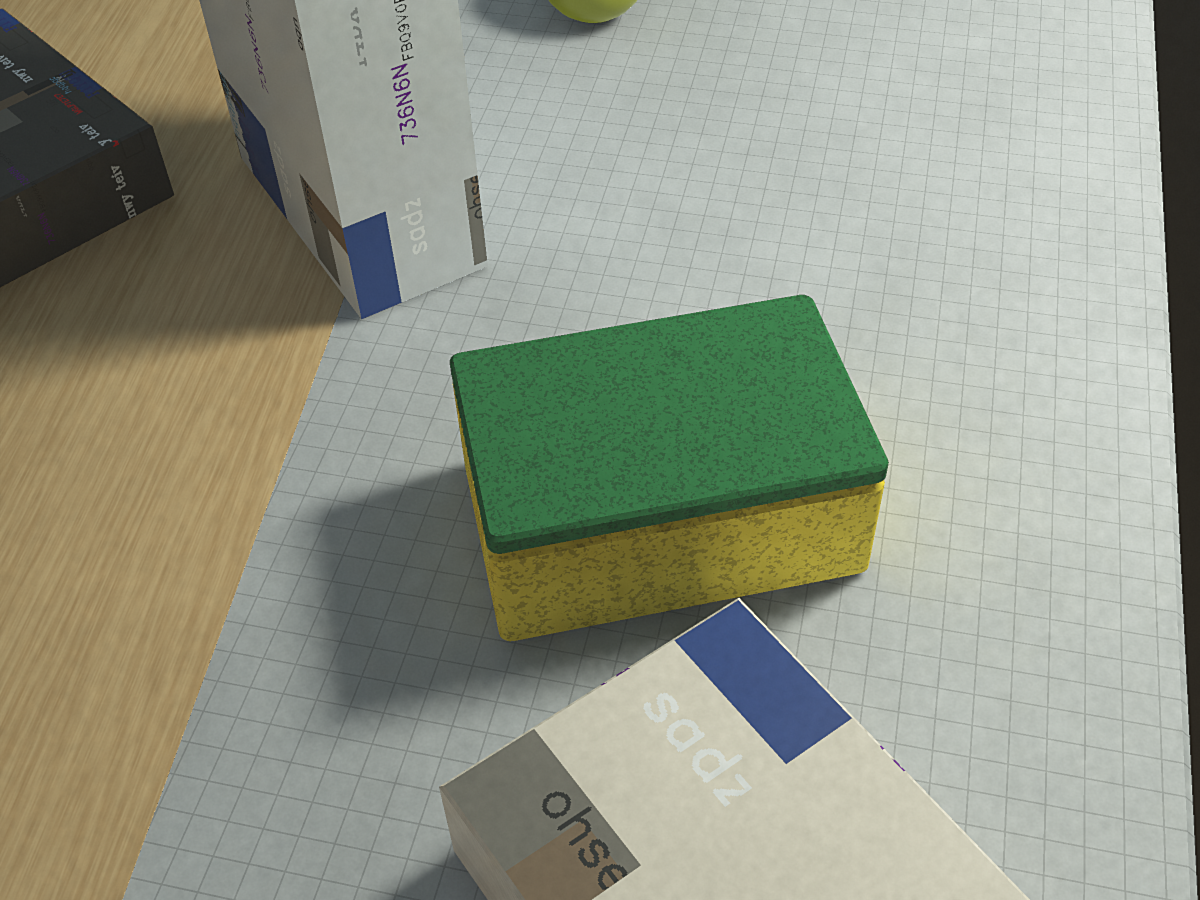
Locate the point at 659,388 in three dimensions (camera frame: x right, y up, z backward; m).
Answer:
(0.014, 0.014, -0.329)

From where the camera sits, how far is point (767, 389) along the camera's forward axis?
0.328 metres

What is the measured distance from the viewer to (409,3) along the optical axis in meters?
0.346

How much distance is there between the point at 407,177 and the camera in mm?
381

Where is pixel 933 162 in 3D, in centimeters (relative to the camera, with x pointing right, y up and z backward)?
(10.5, 9.1, -44.7)

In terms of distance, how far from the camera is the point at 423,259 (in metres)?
0.403

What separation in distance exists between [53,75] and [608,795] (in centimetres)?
30.4

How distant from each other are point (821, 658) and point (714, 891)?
8.1 cm

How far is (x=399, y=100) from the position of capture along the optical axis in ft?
1.191

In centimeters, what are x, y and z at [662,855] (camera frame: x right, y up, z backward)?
(1.2, -7.6, -26.5)

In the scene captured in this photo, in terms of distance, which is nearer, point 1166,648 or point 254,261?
point 1166,648

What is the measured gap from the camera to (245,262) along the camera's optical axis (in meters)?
0.424

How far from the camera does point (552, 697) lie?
32.2cm

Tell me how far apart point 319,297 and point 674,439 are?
0.468 feet

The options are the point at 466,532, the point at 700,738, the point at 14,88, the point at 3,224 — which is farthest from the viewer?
the point at 14,88

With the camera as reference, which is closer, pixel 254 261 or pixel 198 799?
pixel 198 799

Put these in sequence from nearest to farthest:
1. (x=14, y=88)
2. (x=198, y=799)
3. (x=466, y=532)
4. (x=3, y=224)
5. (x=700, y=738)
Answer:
(x=700, y=738), (x=198, y=799), (x=466, y=532), (x=3, y=224), (x=14, y=88)

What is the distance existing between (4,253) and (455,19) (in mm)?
157

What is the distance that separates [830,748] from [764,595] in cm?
6.5

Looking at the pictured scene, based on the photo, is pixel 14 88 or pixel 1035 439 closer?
pixel 1035 439

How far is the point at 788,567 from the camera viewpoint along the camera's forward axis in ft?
1.090

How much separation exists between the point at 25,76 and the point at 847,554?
0.976 feet

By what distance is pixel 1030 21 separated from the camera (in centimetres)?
49.8
